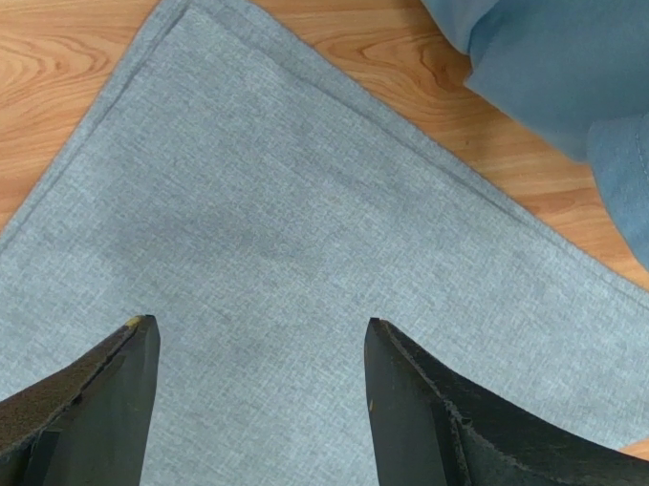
Which is closest to the camera between the surface at (486, 332) and the surface at (457, 406)?

The surface at (457, 406)

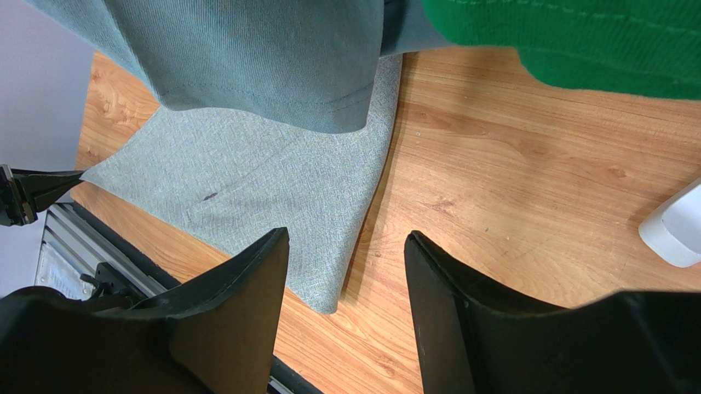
Which is closest to the camera between the surface at (665, 247) and the surface at (482, 168)?

The surface at (665, 247)

